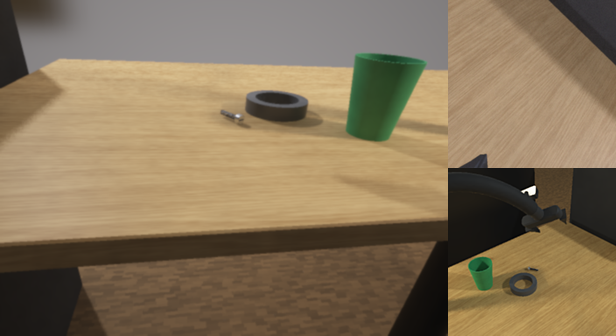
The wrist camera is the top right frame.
What's the depth to point (510, 19) in centimeters? No need to be exact. Don't use digits.
=> forty-two centimetres
From the camera's point of view, is point (545, 84) or point (612, 86) farther away?
=> point (612, 86)
I need the actual distance from point (510, 19) to point (503, 164), not the on-screen one. I need it in centimeters. No need to be exact. Don't use digits.
=> twenty-six centimetres
Find the distance between point (531, 65) and the camera. I need it in centimeters. No need to be exact. Don't use digits.
=> forty centimetres
More than 46 centimetres between the camera and point (503, 164)?
=> no
Would point (519, 0) be more than 30 centimetres from the camera in this shot?
=> yes
